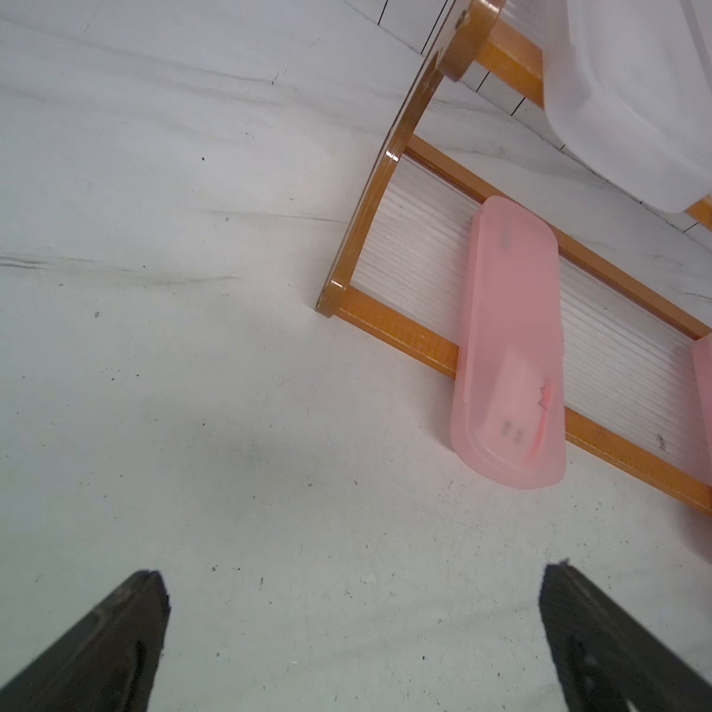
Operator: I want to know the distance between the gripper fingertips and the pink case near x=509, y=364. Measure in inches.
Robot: I'd put it at 7.9 inches.
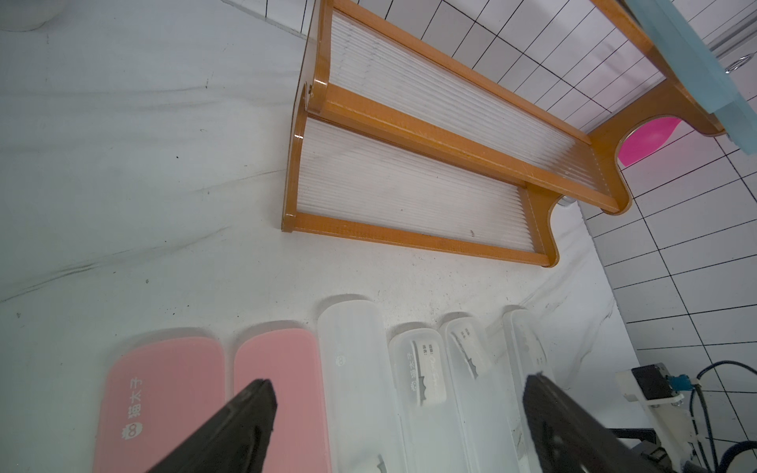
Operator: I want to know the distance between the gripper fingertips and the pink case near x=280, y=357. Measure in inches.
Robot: I'd put it at 7.8 inches.
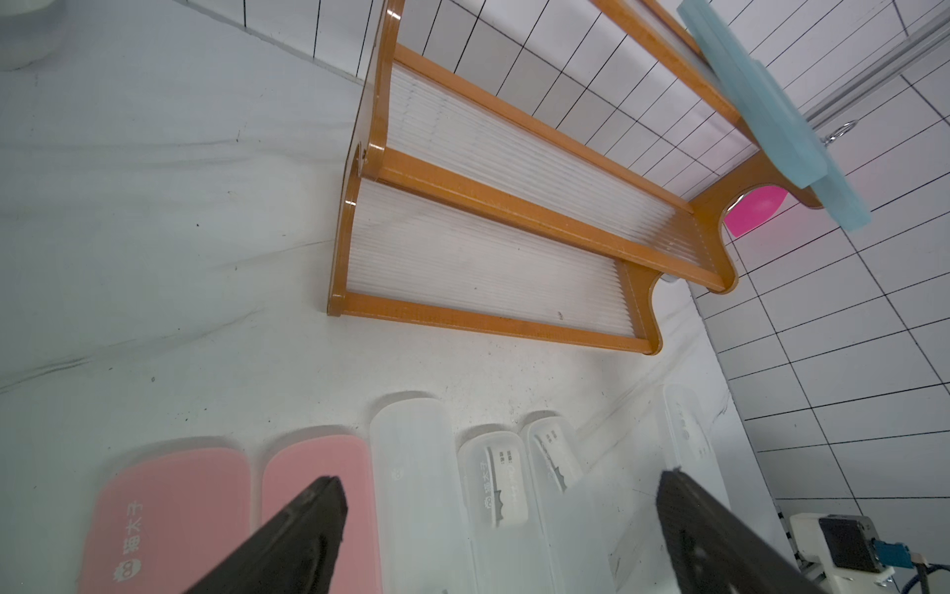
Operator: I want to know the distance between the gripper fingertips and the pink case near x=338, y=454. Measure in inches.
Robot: I'd put it at 8.8 inches.
